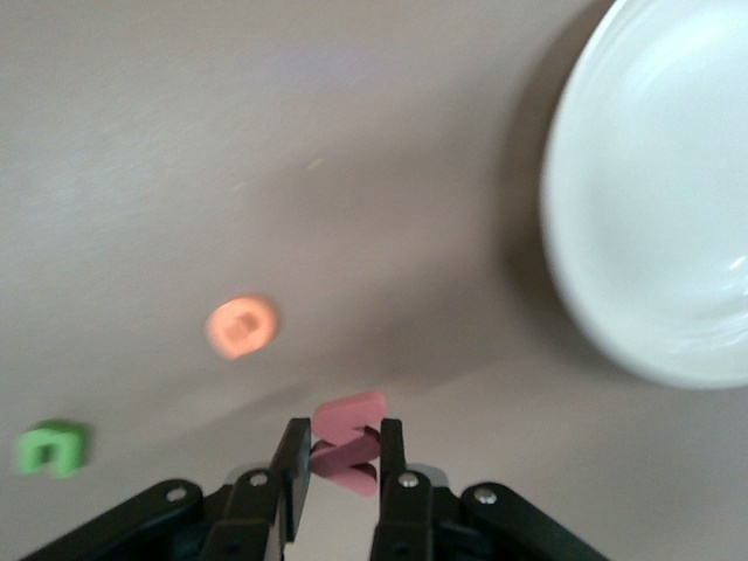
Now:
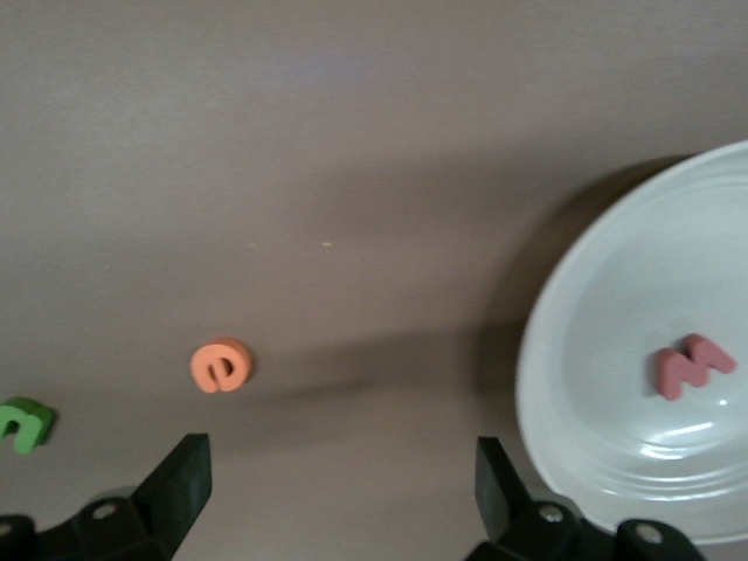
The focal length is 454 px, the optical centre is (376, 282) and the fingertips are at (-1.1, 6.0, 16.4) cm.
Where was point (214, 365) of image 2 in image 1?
[236, 322]
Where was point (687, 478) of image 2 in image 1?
out of view
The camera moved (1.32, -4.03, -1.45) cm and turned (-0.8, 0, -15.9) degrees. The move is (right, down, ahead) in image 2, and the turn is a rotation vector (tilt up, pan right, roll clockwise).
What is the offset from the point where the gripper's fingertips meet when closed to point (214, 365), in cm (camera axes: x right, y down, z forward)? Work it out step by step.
Match in image 1: (236, 322)
Lens distortion: small
Corrected for the turn = (236, 322) rotated by (0.8, 0, 15.9) degrees = (231, 276)
Shift in y = 276 − 365 = -89 px
Pixels from centre = 276 − 282 = -6 px
Depth = (focal length × move down − pixels from centre × move ahead) / shift = (454 × (-4.03) − (-6) × (-1.45)) / (-89) = (-1829.62 − 8.7) / (-89) = -1838.32 / (-89) = 20.7 cm
Right of the camera = (x − centre x) × depth / focal length = (214 − 376) × 20.7 / 454 = -7.4 cm
Down from the camera = (y − centre y) × depth / focal length = (365 − 282) × 20.7 / 454 = 3.8 cm
Offset = (right, down, depth) − fingertips = (-7.4, 3.8, 20.7) − (-1.1, 6.0, 16.4) = (-6.3, -2.2, 4.3) cm
Is that point where the fingertips would close? no
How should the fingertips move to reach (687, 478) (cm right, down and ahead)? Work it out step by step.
Match in image 1: out of view, so can't triangulate
Estimated depth ≈ 23.7 cm
Right of the camera ≈ 16.5 cm
Down from the camera ≈ 10.4 cm
Offset = (right, down, depth) − fingertips = (16.5, 10.4, 23.7) − (-1.1, 6.0, 16.4) = (17.6, 4.4, 7.3) cm
Is that point where the fingertips would close? no
